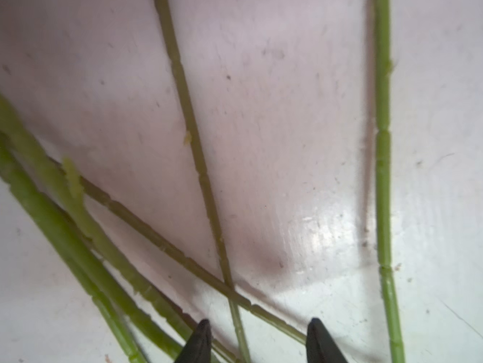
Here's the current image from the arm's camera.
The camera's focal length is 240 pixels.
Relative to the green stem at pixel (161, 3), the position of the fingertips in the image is lower.
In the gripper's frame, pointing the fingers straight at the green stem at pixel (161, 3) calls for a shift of 0.03m to the left and 0.10m up.
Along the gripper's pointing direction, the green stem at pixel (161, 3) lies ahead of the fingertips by 0.04m.
